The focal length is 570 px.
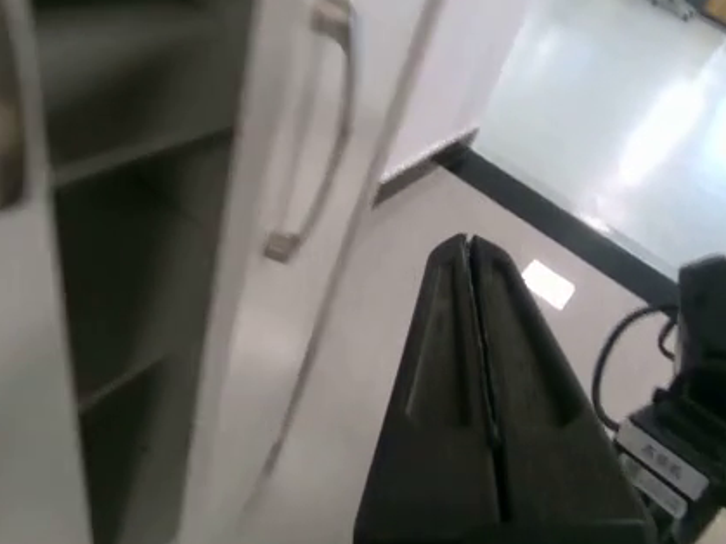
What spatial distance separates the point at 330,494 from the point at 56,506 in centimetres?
58.8

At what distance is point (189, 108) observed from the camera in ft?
1.05

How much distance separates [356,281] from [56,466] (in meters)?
0.93

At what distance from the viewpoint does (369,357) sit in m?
1.17

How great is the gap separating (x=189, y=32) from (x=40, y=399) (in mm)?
212

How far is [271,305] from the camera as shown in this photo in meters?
0.49

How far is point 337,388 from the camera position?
1.09 meters

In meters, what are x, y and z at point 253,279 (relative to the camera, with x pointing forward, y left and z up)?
(0.441, 0.081, -0.006)

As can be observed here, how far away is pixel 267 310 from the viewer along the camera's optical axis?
488mm

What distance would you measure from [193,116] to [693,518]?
33.4 cm

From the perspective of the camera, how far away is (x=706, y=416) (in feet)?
0.87

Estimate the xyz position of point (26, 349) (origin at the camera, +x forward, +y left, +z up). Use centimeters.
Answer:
(29.9, 16.6, -3.9)

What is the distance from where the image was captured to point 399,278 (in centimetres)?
130.5

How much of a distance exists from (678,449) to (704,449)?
12 millimetres

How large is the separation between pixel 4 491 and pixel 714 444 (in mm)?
387

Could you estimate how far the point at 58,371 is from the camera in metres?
0.33

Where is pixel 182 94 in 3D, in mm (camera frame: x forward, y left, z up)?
(314, 95, 94)

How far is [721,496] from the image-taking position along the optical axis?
10.15 inches
